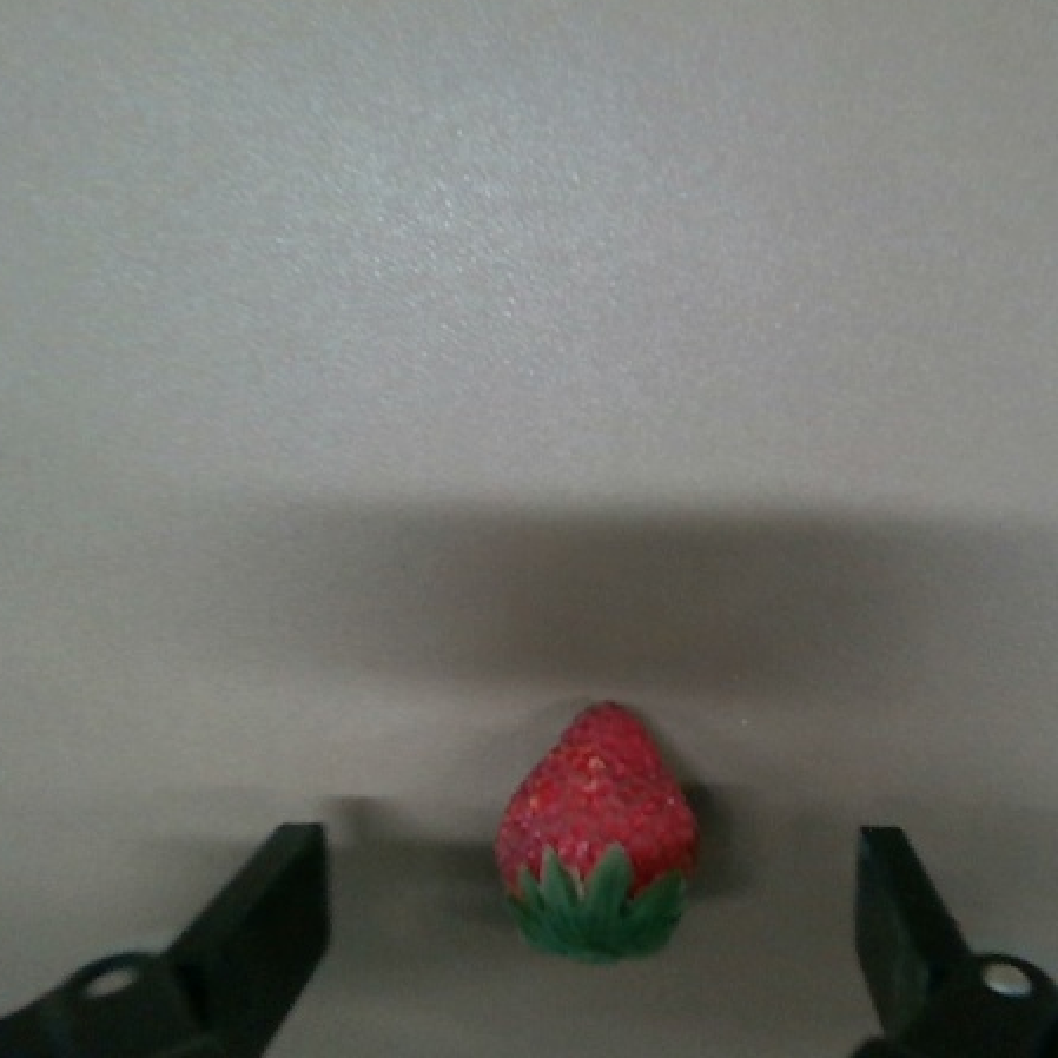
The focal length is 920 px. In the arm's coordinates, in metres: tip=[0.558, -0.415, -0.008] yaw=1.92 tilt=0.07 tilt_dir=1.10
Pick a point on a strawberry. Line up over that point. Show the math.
Strawberry: pixel (599, 823)
Going straight down, the gripper lands at: (593, 848)
Gap right in the picture ≈ 0.001 m
Gap up in the picture ≈ 0.019 m
Picture right, in the arm's axes = (cos(yaw), sin(yaw)) = (cos(1.92), sin(1.92)) = (-0.342, 0.940)
Picture up, in the arm's axes = (-sin(yaw), cos(yaw)) = (-0.940, -0.342)
Move = gap right × picture right + gap up × picture up = 0.001 × (-0.342, 0.940) + 0.019 × (-0.940, -0.342) = (-0.018, -0.006) m
Target = tip + move = (0.558, -0.415) + (-0.018, -0.006) = (0.540, -0.421) m
Distance to move = √((-0.018)² + (-0.006)²) = 0.019 m
Lined up before moving (within 0.02 m)? 0.019 < 0.02, so yes
